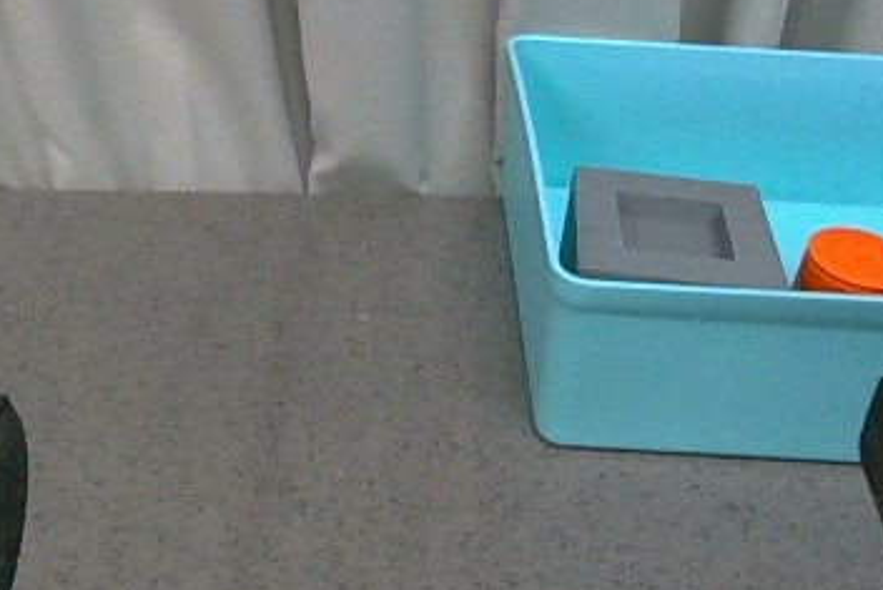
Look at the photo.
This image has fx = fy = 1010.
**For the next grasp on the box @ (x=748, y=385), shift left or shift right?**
The answer is right.

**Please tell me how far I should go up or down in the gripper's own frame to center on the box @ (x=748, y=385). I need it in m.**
Move 0.199 meters down.

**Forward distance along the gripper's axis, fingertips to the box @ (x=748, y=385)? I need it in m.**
Roughly 0.256 meters.

